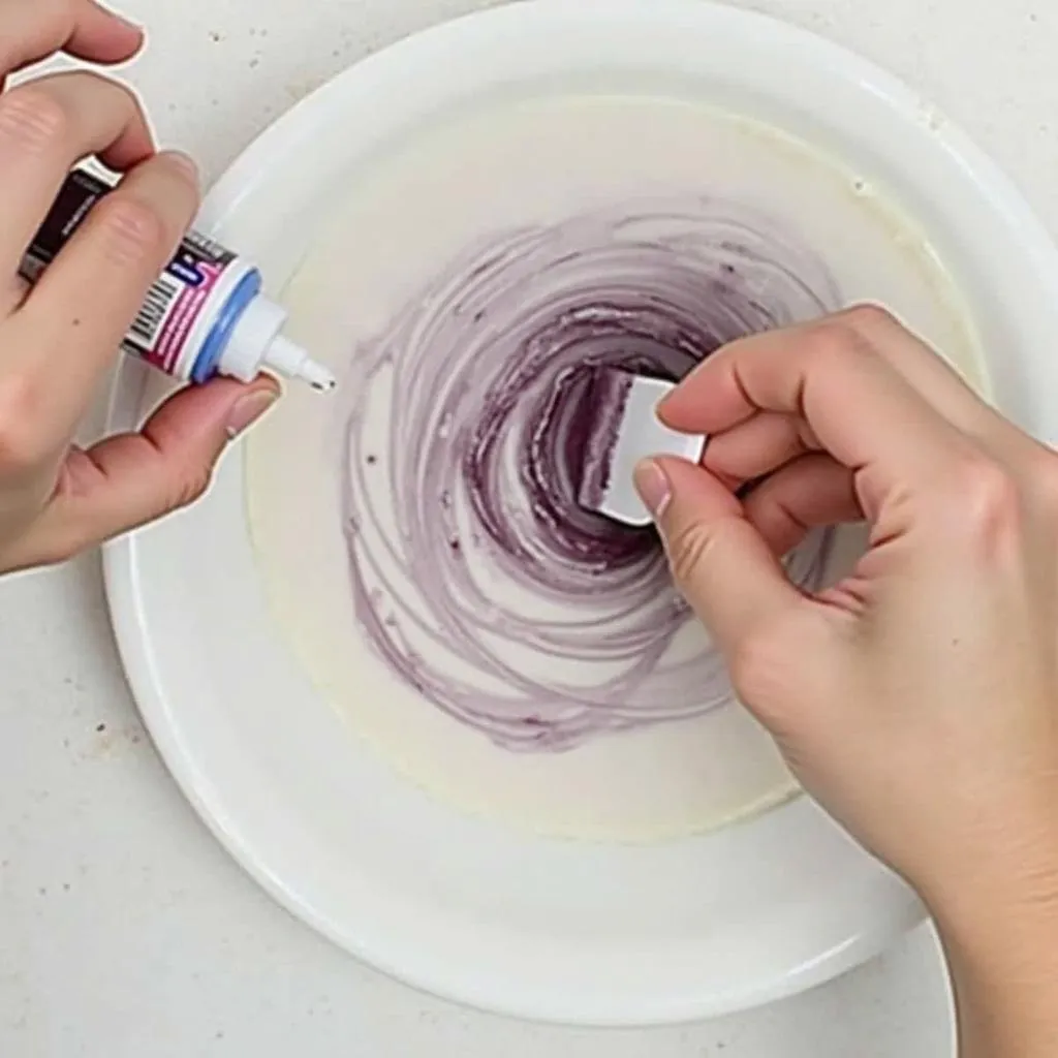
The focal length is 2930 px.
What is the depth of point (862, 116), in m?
0.712
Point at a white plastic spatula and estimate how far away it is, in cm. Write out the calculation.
Location: (627, 443)
Edge pixels: (615, 520), (641, 376)
Span in pixels = √((641 − 615)² + (520 − 376)²) = 146 px
Real span ≈ 3.6 cm
Depth = focal length × real span ÷ span in pixels = 2930 × 3.6 ÷ 146 = 72.2 cm
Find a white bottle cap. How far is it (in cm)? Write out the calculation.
Location: (269, 349)
Edge pixels: (232, 329), (335, 385)
Span in pixels = √((335 − 232)² + (385 − 329)²) = 117 px
Real span ≈ 2.6 cm
Depth = focal length × real span ÷ span in pixels = 2930 × 2.6 ÷ 117 = 65.1 cm
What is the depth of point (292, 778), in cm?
74.5
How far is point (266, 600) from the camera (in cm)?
74.6
